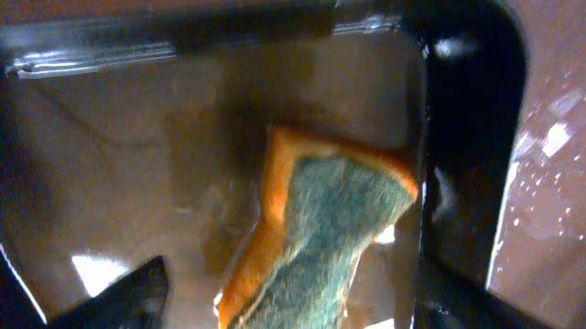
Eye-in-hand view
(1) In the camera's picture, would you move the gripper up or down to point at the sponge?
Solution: It has to go up to point at the sponge.
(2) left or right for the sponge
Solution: Easy: right.
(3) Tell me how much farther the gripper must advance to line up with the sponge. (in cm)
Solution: That'd be 0.9cm.
